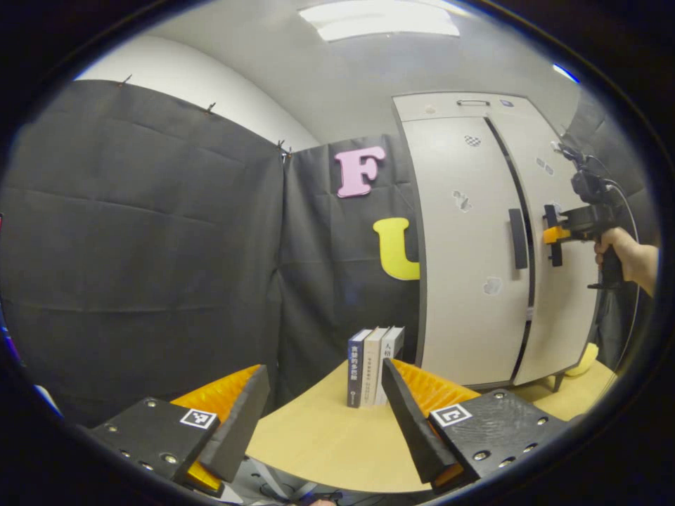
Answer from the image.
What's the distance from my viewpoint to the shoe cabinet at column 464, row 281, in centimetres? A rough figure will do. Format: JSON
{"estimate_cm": 45}
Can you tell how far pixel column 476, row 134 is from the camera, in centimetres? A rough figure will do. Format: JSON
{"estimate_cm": 43}
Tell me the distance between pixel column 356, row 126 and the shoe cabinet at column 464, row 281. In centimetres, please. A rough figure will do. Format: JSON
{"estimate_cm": 274}
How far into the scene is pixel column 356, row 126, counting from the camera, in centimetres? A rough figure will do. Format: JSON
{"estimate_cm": 243}
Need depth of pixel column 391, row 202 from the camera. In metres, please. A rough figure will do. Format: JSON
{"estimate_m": 1.06}
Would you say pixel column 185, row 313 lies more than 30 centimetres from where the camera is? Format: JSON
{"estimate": true}
